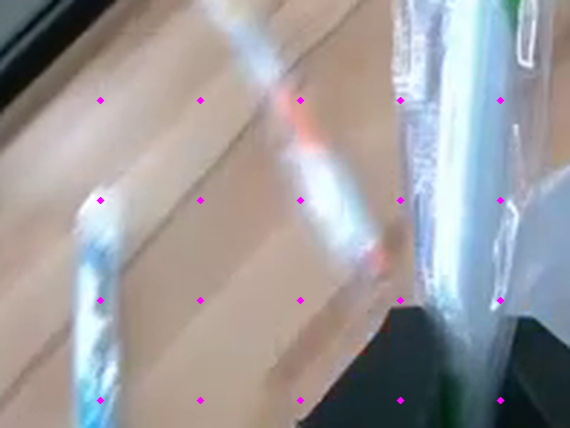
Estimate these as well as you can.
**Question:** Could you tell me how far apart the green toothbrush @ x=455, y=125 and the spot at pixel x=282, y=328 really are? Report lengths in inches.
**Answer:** 11.7 in

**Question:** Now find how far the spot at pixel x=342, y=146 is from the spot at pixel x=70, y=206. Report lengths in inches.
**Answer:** 5.4 in

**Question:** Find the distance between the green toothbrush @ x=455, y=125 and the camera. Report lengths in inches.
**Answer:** 3.7 in

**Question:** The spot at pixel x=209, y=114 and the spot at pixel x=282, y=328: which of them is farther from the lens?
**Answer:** the spot at pixel x=209, y=114

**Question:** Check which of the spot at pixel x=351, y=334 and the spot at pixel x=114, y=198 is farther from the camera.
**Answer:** the spot at pixel x=114, y=198

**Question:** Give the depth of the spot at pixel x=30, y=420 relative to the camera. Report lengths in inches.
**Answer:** 16.2 in

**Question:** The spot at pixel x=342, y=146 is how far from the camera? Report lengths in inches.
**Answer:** 16.6 in

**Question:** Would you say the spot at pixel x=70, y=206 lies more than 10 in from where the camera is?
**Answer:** yes

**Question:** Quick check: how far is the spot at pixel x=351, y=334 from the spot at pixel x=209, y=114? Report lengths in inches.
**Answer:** 5.6 in

